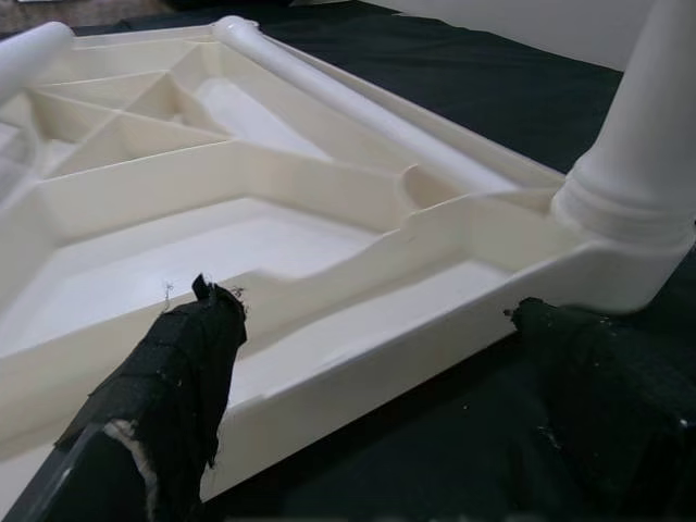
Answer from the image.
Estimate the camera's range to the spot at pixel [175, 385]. Approx. 2.6 inches
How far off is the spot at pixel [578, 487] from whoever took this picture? Approx. 4.1 inches
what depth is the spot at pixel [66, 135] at Approx. 11.8 inches
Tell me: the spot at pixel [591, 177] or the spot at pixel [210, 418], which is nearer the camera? The spot at pixel [210, 418]
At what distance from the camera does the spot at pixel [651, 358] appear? Approx. 2.8 inches
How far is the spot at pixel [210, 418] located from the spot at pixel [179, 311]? Approx. 0.8 inches
